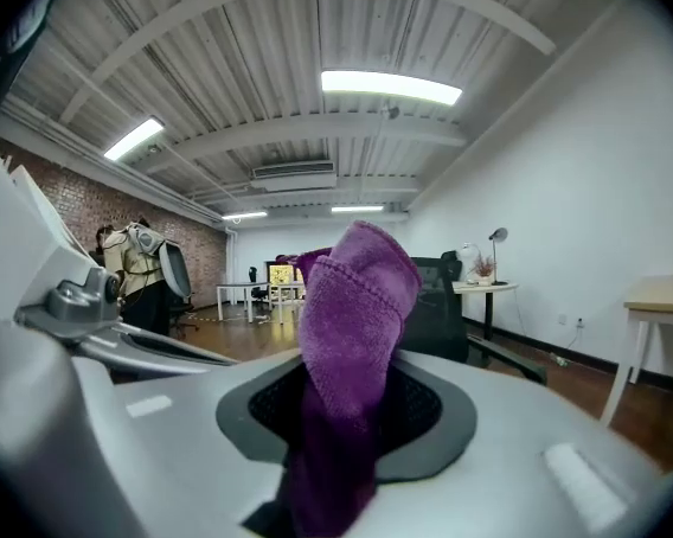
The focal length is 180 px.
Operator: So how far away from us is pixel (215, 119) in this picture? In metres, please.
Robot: 1.7
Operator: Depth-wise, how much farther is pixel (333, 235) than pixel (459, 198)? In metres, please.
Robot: 2.8
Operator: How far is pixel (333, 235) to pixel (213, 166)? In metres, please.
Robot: 3.5
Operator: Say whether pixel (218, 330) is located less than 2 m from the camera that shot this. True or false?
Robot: false
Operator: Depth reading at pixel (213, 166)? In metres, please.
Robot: 2.7
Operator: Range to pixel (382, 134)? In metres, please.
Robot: 1.9
